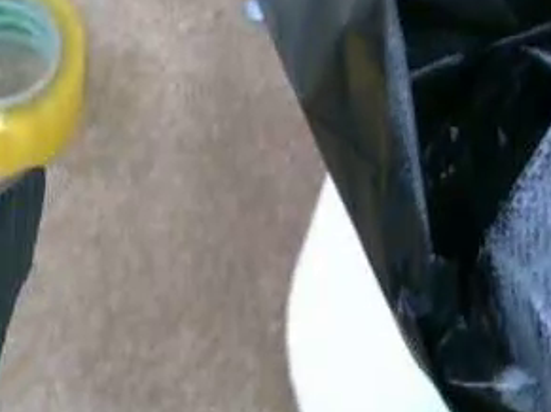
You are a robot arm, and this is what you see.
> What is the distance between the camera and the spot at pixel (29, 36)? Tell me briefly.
Approximately 474 mm.
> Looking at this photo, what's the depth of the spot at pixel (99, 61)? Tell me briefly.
Looks like 503 mm.
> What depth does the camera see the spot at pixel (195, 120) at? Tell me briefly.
Maybe 504 mm.
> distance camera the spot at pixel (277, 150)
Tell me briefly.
510 mm, roughly.
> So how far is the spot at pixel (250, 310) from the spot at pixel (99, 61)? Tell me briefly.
Straight line: 203 mm.
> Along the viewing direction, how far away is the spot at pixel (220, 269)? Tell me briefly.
Estimated at 459 mm.
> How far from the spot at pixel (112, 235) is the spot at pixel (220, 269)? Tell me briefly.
82 mm or so.
